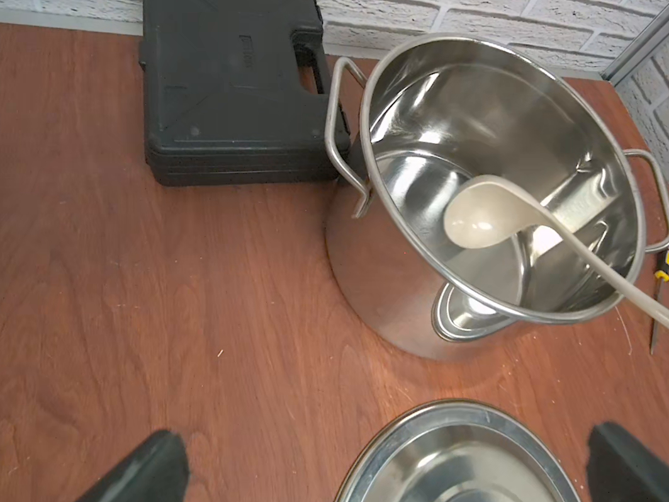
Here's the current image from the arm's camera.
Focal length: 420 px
1. Please say if the pot seen at (x=468, y=111) is on the left or right of the tool.
Right.
2. How far is the pot seen at (x=468, y=111) beyond where the jaws currently end, along the gripper axis?
Roughly 38.8 cm.
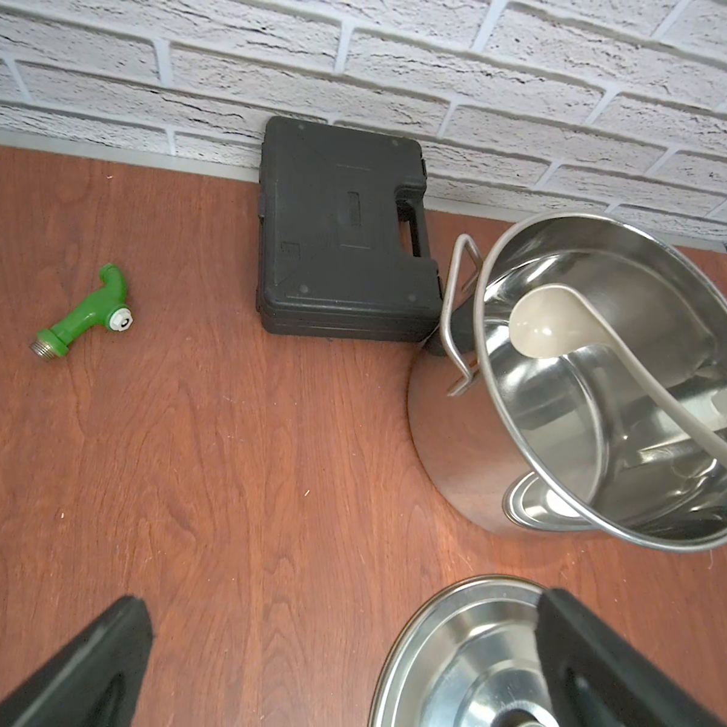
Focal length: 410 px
3. Please say if the pot seen at (x=522, y=473) is on the left or right of the tool.
Right.
4. How far is the pot seen at (x=522, y=473) beyond where the jaws currently end, along the gripper axis?
Roughly 16.3 cm.
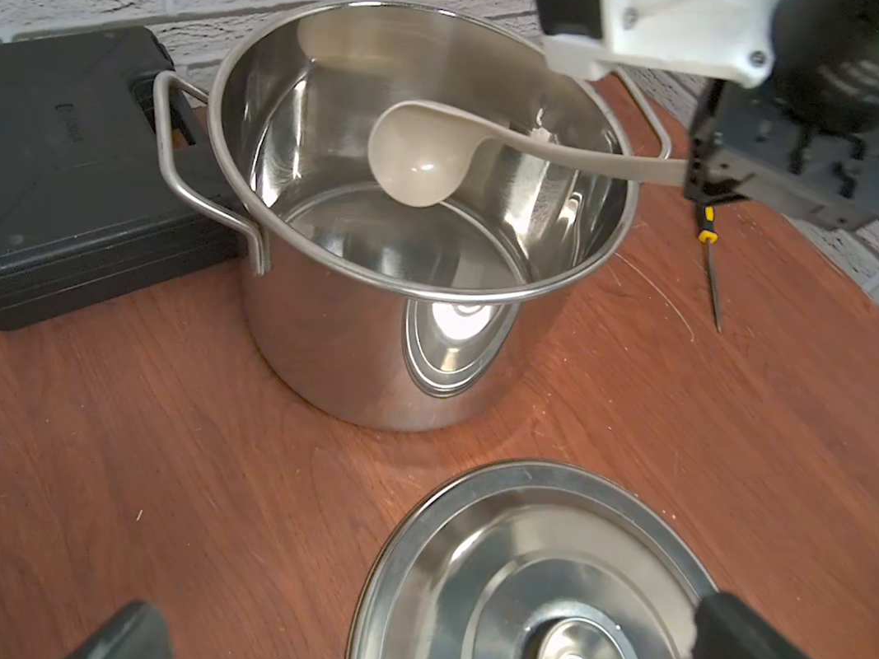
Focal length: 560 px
5. Please say if the pot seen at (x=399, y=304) is on the left or right of the tool.
Left.
6. How far is the pot beyond where the jaws currently end, along the gripper axis?
Roughly 18.8 cm.
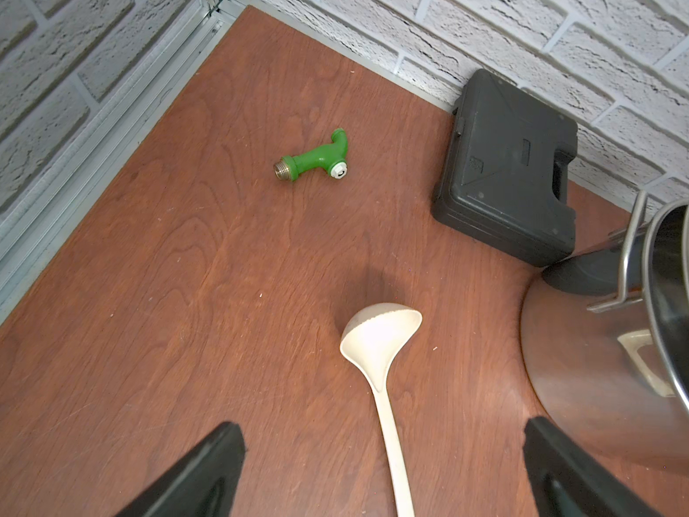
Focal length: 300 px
7. Please say if the pot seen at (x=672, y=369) is on the left or right of the tool.
Right.
8. How far is the pot beyond where the jaws currently end, along the gripper axis?
Roughly 9.9 cm.
